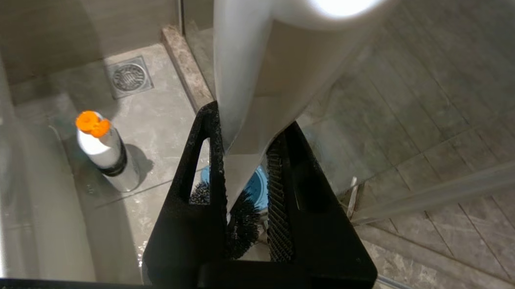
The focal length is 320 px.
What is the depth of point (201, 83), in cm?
73.5
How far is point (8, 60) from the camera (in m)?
0.691
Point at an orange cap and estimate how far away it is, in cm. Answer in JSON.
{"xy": [95, 126], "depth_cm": 44.0}
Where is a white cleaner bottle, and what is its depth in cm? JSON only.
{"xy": [101, 144], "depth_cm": 46.4}
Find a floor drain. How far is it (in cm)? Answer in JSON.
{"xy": [127, 72], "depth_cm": 79.2}
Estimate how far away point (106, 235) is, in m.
0.631
